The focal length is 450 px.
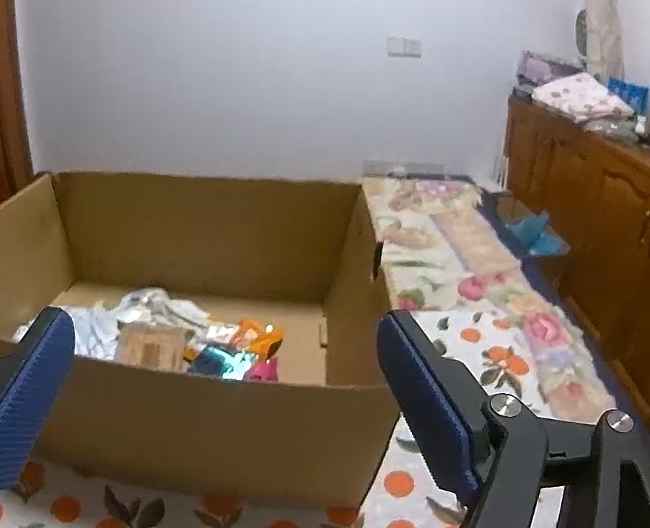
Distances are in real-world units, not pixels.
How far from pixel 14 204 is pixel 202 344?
7.96 inches

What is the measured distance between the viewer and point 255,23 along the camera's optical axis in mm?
1765

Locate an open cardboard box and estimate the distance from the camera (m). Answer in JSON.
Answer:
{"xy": [208, 421], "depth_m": 0.195}

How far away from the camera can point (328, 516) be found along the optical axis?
0.799 ft

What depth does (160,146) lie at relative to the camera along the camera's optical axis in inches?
79.76

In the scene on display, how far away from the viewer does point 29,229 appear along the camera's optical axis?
331mm

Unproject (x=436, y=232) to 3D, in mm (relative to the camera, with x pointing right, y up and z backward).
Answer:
(308, 77, -1191)

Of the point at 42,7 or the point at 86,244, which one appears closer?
the point at 86,244

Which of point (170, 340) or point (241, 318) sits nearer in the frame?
point (170, 340)

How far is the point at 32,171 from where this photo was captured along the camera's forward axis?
1.98 meters

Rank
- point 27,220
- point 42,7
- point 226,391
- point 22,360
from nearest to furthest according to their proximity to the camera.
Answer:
point 22,360
point 226,391
point 27,220
point 42,7

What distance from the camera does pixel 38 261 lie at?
34.9 centimetres

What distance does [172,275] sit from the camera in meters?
0.42

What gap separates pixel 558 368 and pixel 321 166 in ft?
5.36

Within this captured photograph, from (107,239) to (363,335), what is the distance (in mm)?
272

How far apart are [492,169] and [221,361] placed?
2208mm

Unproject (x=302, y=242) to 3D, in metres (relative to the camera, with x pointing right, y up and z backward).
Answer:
(-0.020, 0.019, -0.404)

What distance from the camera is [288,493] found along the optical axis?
0.24m
